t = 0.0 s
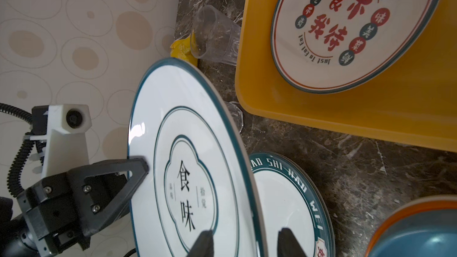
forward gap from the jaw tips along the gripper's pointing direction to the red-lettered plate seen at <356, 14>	20.8 cm.
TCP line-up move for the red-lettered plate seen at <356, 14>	13.3 cm to the right, then 8.6 cm up.
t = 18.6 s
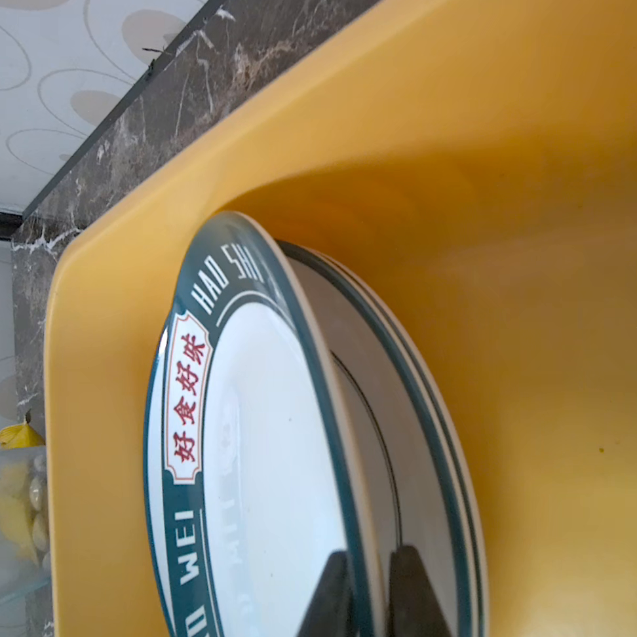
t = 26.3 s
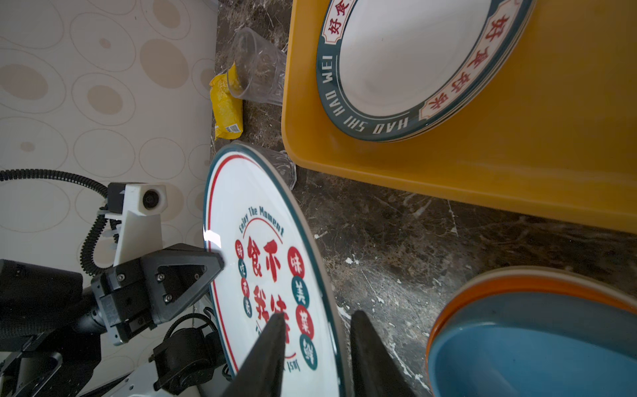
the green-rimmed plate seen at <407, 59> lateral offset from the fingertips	8.7 cm to the right.
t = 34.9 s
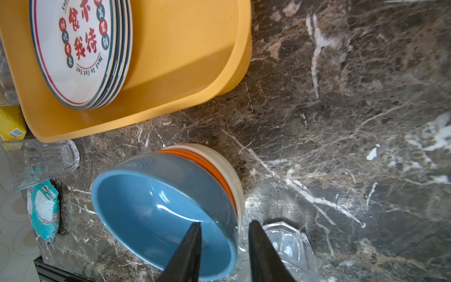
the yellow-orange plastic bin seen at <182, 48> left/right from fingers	5.0 cm to the left.
